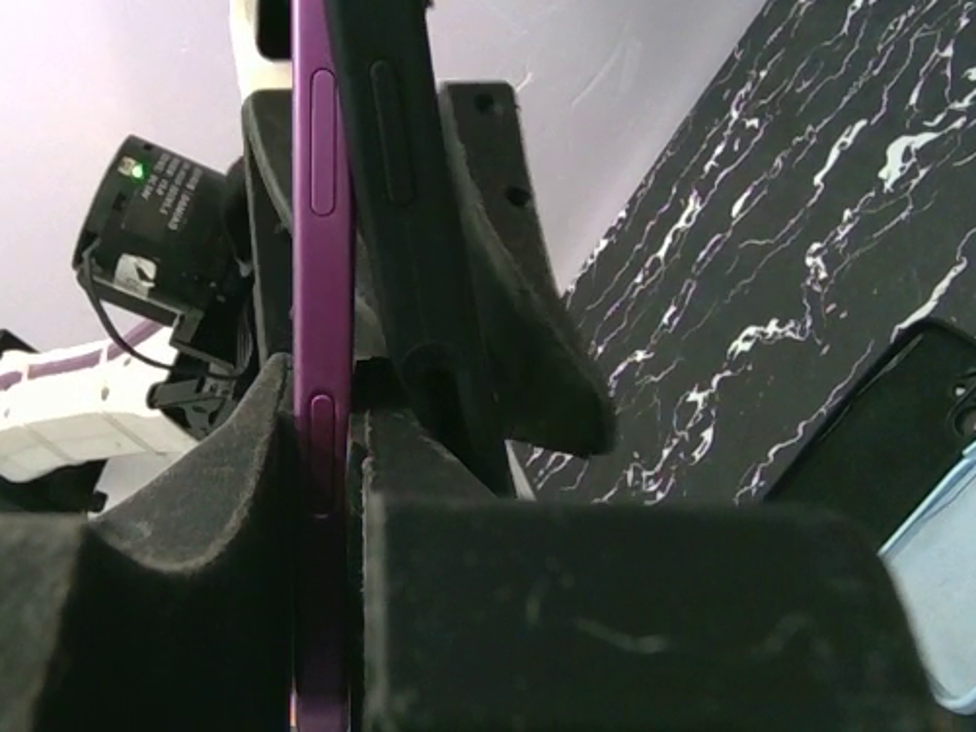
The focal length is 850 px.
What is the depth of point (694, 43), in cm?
77.4
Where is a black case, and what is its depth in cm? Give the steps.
Pixel: (939, 386)
Opposite edges: (849, 393), (941, 475)
Apparent size = √((941 − 849)² + (475 − 393)²) = 123 px
Actual size ≈ 6.6 cm
Distance = focal length × actual size ÷ apparent size = 850 × 6.6 ÷ 123 = 45.6 cm
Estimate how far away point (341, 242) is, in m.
0.11
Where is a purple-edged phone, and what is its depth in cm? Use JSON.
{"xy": [324, 226], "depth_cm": 10.6}
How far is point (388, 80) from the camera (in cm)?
10.3
